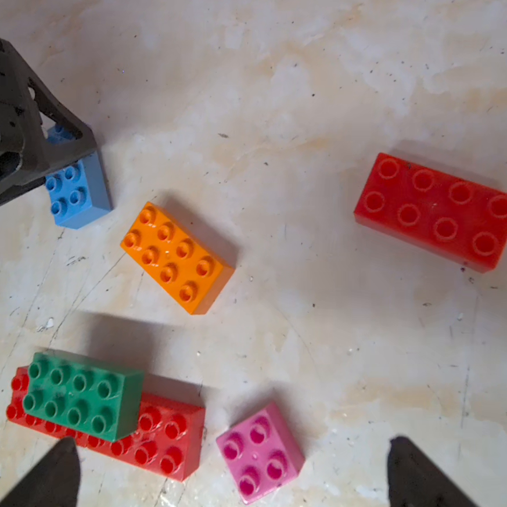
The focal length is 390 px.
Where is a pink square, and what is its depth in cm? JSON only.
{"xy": [262, 455], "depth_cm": 19.4}
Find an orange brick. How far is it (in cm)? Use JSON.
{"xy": [177, 261], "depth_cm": 22.9}
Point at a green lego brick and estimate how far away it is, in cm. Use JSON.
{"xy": [84, 396], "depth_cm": 21.5}
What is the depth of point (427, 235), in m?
0.183
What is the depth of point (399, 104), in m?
0.217
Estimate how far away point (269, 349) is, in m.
0.221
